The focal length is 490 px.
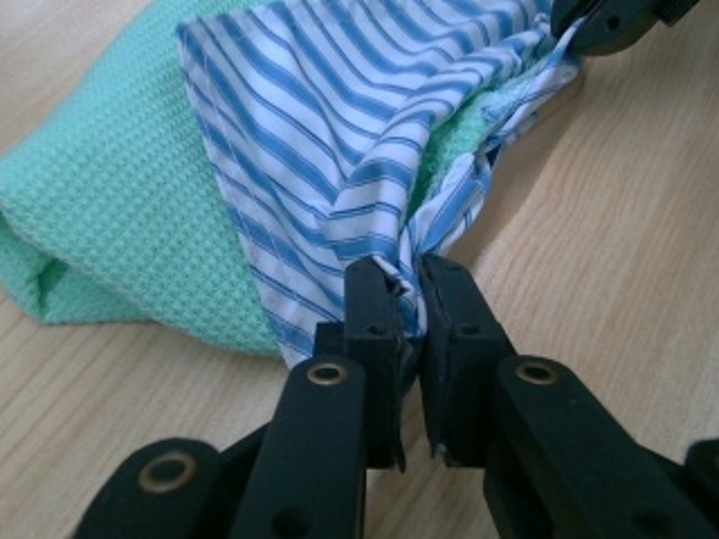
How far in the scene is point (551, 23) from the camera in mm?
147

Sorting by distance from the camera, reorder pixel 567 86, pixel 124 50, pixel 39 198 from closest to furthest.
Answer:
pixel 39 198 → pixel 124 50 → pixel 567 86

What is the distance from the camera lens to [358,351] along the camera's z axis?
0.07 meters

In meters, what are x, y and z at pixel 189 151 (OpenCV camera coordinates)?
(-0.040, -0.028, 0.115)

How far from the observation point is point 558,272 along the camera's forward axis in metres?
0.13

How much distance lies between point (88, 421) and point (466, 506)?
0.09 meters

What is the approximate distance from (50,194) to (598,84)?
157 mm

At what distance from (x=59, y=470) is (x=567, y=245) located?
5.42 inches

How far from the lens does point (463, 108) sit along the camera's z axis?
14.2 cm

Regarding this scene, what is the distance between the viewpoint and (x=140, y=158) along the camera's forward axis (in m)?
0.12

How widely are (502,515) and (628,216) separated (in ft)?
0.32

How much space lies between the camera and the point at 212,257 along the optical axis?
0.388 ft

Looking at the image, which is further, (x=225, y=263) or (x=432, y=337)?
(x=225, y=263)

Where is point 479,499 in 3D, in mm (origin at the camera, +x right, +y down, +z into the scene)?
(26, 49, 104)

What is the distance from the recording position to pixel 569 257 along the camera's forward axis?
0.421 feet

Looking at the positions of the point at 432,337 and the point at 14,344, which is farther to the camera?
the point at 14,344

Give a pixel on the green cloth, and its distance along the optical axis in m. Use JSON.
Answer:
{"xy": [99, 212], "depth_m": 0.112}

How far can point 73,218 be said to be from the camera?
11.0 cm
